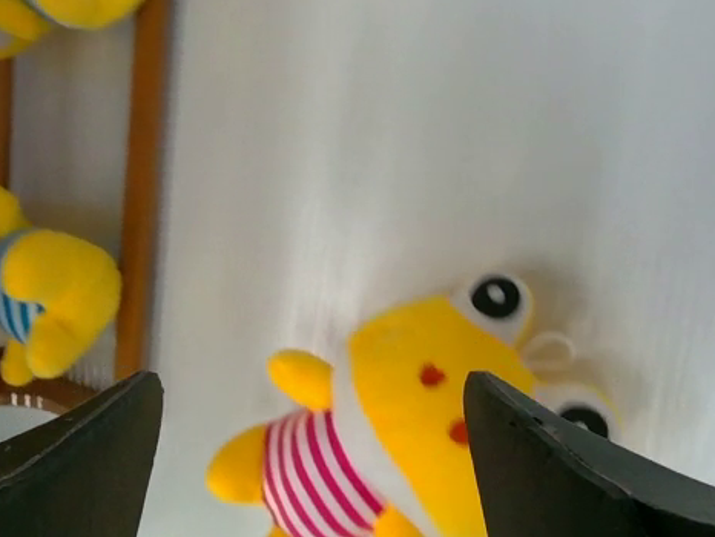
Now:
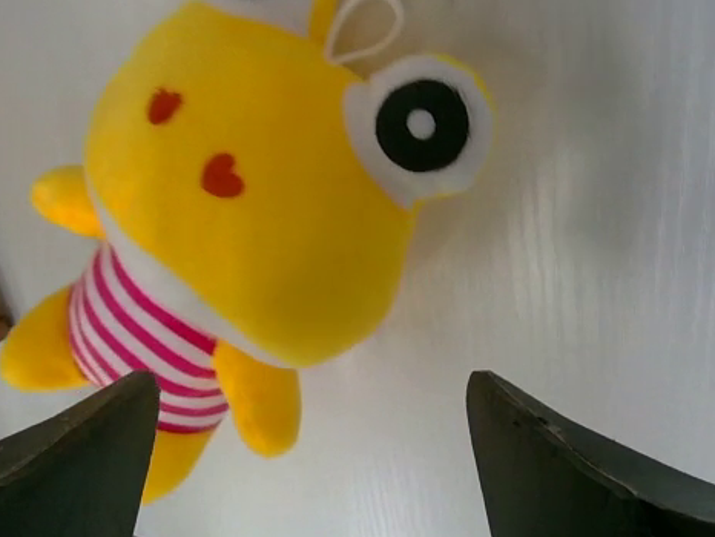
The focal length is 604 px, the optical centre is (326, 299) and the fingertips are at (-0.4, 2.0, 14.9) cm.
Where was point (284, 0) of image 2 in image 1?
[507, 325]
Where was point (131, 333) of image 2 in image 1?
[325, 483]
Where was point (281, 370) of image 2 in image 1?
out of view
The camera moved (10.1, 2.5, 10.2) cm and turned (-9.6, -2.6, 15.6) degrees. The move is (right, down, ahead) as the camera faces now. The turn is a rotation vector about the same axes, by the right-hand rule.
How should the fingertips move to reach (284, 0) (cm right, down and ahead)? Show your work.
Match in image 1: (507, 325)
Lens distortion: small
Corrected for the turn = (507, 325) rotated by (9.6, 2.6, -15.6) degrees = (526, 169)
Shift in x = 526 - 284 = 242 px
Pixels from centre = 526 - 326 = 200 px
Depth = (focal length · move right - pixels from centre · move ahead) / shift = (604 · 10.1 - 200 · 10.2) / 242 = (6100.4 - 2040) / 242 = 4060.4 / 242 = 16.8 cm
Right of the camera = (x - centre x) · depth / focal length = (284 - 326) · 16.8 / 604 = -1.2 cm
Down from the camera = (y - centre y) · depth / focal length = (0 - 299) · 16.8 / 604 = -8.3 cm
From the fingertips = (right, down, depth) - fingertips = (-1.2, -8.3, 16.8) - (-0.4, 2.0, 14.9) = (-0.8, -10.3, 1.9) cm
Between the fingers? no
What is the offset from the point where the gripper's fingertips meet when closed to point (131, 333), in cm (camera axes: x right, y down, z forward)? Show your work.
Match in image 1: (325, 483)
Lens distortion: small
Corrected for the turn = (325, 483) rotated by (9.6, 2.6, -15.6) degrees = (386, 368)
Shift in x = 386 - 131 = 255 px
Pixels from centre = 386 - 326 = 60 px
Depth = (focal length · move right - pixels from centre · move ahead) / shift = (604 · 10.1 - 60 · 10.2) / 255 = (6100.4 - 612) / 255 = 5488.4 / 255 = 21.5 cm
Right of the camera = (x - centre x) · depth / focal length = (131 - 326) · 21.5 / 604 = -6.9 cm
Down from the camera = (y - centre y) · depth / focal length = (333 - 299) · 21.5 / 604 = 1.2 cm
From the fingertips = (right, down, depth) - fingertips = (-6.9, 1.2, 21.5) - (-0.4, 2.0, 14.9) = (-6.5, -0.8, 6.6) cm
Between the fingers? no
